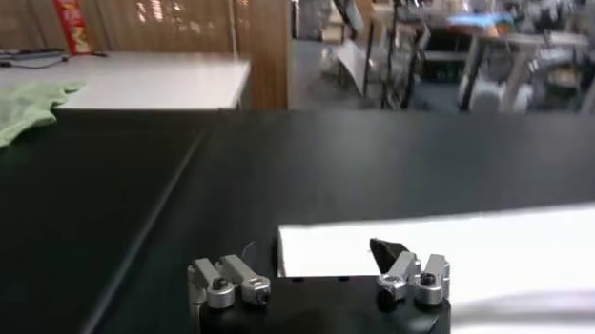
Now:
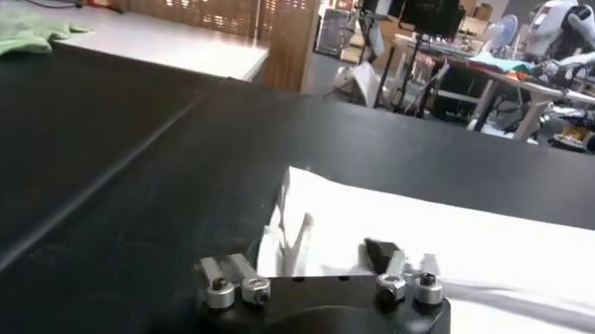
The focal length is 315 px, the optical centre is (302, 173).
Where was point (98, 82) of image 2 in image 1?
[105, 144]
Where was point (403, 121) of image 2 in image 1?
[390, 119]
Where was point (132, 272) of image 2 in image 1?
[182, 328]
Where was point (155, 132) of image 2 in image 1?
[168, 187]
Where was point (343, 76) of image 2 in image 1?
[328, 59]
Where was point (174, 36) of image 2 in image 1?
[158, 70]
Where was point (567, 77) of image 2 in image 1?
[552, 17]
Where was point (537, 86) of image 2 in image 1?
[519, 38]
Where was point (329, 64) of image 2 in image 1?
[312, 49]
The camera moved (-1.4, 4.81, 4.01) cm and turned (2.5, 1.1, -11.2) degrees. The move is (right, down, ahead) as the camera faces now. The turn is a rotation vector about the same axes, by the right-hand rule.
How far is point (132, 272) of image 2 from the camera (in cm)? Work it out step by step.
In image 1: (182, 328)
Lens distortion: small
Corrected for the turn = (182, 328) rotated by (-2.5, -1.1, 11.2) degrees = (142, 319)
Disparity in y = 319 - 272 = 47 px
Pixels from centre = 319 - 173 = 146 px
Depth = (focal length * move down - pixels from centre * move ahead) / disparity = (315 * 4.81 - 146 * 4.01) / 47 = (1515.15 - 585.46) / 47 = 929.69 / 47 = 19.8 cm
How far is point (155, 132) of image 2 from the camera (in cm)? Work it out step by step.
In image 1: (168, 187)
Lens distortion: small
Corrected for the turn = (168, 187) rotated by (-2.5, -1.1, 11.2) degrees = (159, 174)
Disparity in y = 174 - 132 = 42 px
Pixels from centre = 174 - 173 = 1 px
Depth = (focal length * move down - pixels from centre * move ahead) / disparity = (315 * 4.81 - 1 * 4.01) / 42 = (1515.15 - 4.01) / 42 = 1511.14 / 42 = 36.0 cm
